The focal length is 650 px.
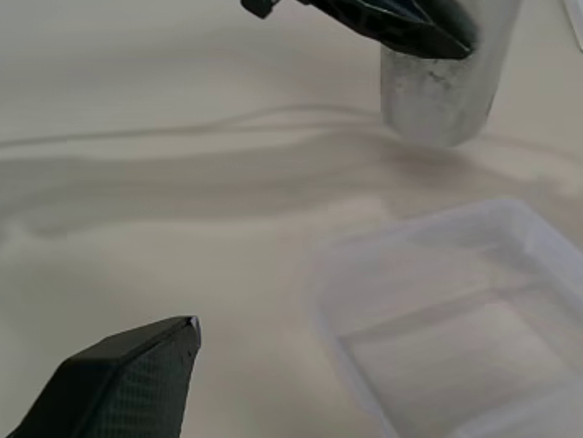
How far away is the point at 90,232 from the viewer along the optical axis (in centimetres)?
33.3

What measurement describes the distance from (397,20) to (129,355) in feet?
0.634

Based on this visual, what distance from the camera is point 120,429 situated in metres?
0.072

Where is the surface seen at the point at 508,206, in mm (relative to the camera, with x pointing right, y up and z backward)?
(116, 7, -332)

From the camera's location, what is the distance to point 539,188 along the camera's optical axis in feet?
1.137

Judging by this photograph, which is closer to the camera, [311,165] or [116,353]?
[116,353]

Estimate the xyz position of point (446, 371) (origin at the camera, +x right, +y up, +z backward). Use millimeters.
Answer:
(62, -60, -246)

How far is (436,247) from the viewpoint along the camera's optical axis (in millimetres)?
308

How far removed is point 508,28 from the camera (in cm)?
25.4

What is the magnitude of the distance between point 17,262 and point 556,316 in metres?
0.251

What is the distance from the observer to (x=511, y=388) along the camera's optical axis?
9.36 inches

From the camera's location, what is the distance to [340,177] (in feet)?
1.191

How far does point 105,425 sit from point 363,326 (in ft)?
0.682

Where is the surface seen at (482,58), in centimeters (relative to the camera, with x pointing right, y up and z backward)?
(7.8, 6.6, -25.9)

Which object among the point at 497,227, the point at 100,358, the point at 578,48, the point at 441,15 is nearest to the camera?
the point at 100,358

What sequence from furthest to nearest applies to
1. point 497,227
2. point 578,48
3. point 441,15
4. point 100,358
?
1. point 578,48
2. point 497,227
3. point 441,15
4. point 100,358

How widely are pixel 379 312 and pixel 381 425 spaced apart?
6.3 cm

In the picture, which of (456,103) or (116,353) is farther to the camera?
(456,103)

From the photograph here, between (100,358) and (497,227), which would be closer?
(100,358)

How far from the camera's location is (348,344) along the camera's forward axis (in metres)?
0.260

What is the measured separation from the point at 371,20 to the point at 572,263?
15.0 centimetres

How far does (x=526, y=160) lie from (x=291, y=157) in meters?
0.140

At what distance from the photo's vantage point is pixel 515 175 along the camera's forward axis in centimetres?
35.8
